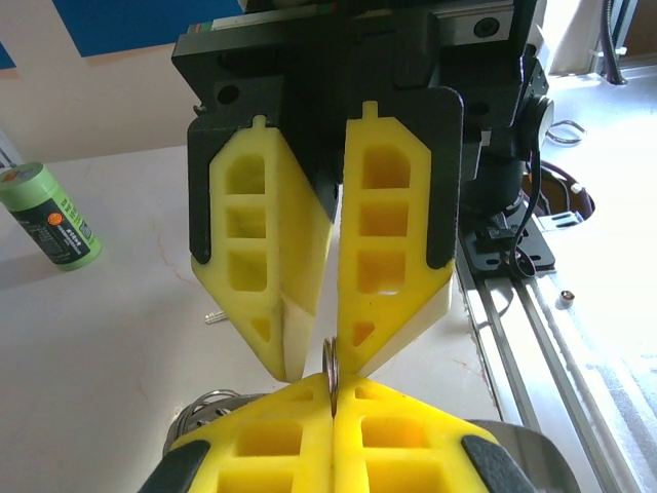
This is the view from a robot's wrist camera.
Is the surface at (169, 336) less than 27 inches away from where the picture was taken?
Yes.
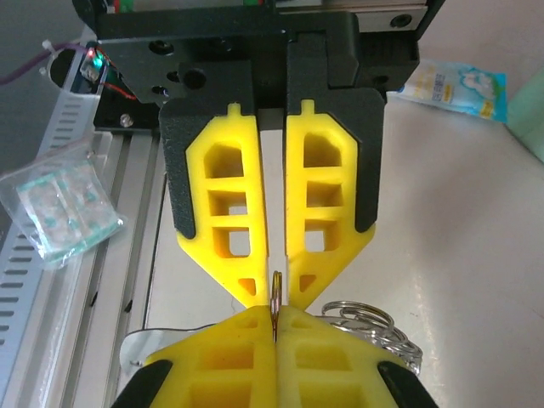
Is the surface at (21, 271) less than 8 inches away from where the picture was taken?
No.
